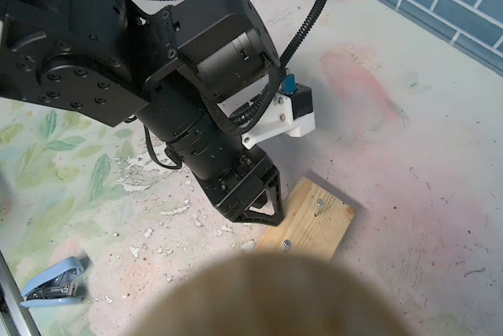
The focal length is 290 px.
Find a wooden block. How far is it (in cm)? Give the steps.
Pixel: (314, 232)
Edge pixels: (292, 253), (330, 193)
Size in pixels = √((330 - 292)² + (253 - 193)²) = 71 px
Real size ≈ 8.2 cm
Depth = focal length · real size / size in pixels = 290 · 8.2 / 71 = 33.5 cm
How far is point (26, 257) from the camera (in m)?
0.366
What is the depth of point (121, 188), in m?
0.406
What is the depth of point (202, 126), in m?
0.235
